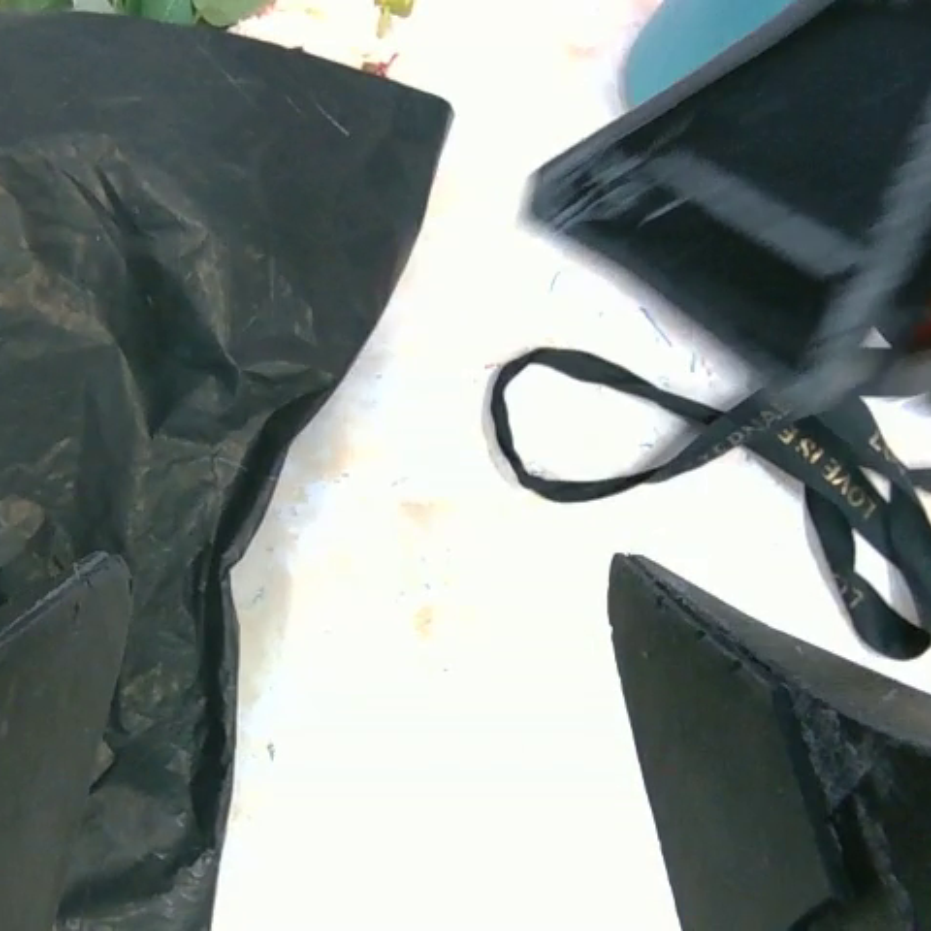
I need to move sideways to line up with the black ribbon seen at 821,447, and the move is 22.4 cm to the right.
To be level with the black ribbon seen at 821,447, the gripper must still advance 19.0 cm.
